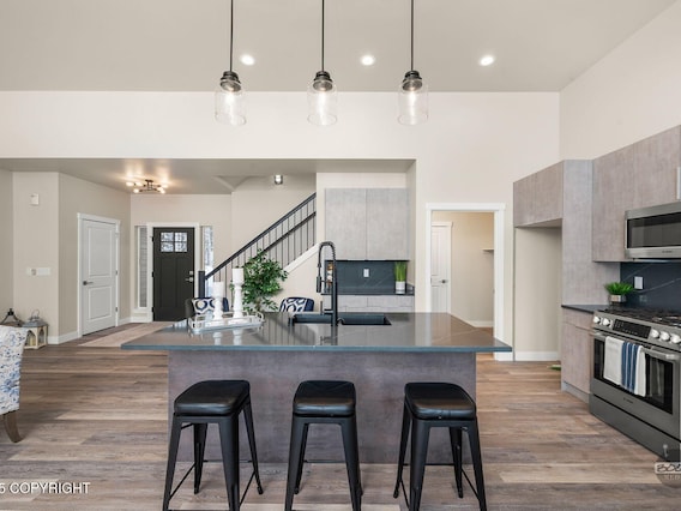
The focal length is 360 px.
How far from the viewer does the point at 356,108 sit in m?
4.72

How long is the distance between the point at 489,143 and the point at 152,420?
4872 millimetres

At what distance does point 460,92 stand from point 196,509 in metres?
5.06

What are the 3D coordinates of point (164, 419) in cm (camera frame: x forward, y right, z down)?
(311, -149, 140)

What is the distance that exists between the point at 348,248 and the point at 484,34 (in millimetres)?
2929

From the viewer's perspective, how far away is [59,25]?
348 centimetres

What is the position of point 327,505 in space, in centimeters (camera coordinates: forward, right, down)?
(201, -7, 139)

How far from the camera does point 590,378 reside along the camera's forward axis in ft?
10.5

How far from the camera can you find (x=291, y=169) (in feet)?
17.4

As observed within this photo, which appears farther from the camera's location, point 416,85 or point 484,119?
point 484,119

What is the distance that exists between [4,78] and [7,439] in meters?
4.19

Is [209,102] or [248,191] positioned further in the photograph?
[248,191]

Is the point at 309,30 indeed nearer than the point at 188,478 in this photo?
No

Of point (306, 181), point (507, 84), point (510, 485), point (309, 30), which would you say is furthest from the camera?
point (306, 181)

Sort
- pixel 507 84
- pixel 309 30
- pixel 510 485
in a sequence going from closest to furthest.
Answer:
pixel 510 485, pixel 309 30, pixel 507 84

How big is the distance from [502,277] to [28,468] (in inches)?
194

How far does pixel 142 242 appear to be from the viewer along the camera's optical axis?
757 cm

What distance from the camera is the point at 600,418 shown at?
3022 mm

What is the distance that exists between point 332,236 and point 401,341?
3263 millimetres

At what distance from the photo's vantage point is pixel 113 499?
208cm

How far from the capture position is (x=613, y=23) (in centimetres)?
340

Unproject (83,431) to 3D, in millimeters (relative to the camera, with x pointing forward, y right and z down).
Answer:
(2874, -2017, 1379)

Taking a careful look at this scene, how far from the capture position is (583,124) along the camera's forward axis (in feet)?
14.0
